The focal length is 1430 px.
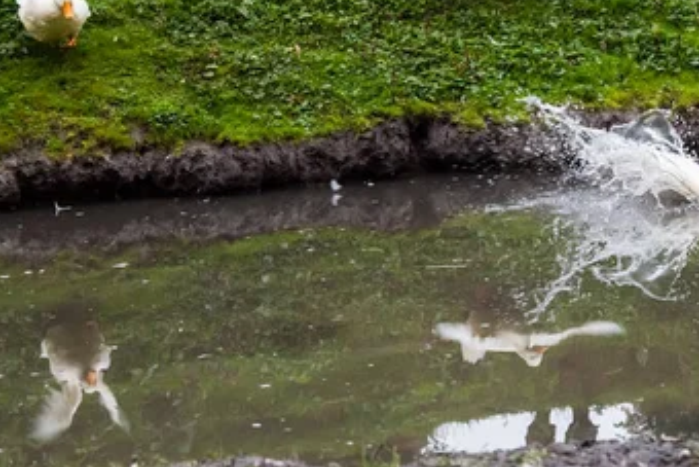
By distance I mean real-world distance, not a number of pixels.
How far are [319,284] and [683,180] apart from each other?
123 inches

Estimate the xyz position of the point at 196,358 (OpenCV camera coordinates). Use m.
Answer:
(-0.89, 0.73, 8.34)

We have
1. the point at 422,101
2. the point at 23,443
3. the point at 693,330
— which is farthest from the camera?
the point at 422,101

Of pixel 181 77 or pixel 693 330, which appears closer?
pixel 693 330

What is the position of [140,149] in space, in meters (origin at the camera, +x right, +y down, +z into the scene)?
(-1.72, -0.69, 11.76)

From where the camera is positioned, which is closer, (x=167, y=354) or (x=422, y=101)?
(x=167, y=354)

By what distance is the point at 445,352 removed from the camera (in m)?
8.22

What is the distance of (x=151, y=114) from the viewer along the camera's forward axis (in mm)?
11907

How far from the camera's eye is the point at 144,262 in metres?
10.4

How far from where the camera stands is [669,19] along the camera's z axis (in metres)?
13.2

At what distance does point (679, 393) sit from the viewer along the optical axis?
24.4ft

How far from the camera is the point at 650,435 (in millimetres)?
6904

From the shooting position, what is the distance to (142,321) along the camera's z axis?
9.04 m

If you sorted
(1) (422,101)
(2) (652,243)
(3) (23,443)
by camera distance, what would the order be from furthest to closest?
(1) (422,101) → (2) (652,243) → (3) (23,443)

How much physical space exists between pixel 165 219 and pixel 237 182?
0.75 meters

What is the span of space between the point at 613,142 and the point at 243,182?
303 cm

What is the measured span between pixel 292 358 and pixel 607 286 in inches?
86.8

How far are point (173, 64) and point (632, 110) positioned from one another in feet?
13.1

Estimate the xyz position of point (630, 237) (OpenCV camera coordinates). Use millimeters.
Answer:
(1998, 29, 10233)

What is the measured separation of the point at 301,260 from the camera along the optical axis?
10.2 metres

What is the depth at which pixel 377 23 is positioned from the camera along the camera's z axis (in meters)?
13.2

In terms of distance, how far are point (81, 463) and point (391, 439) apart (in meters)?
1.49
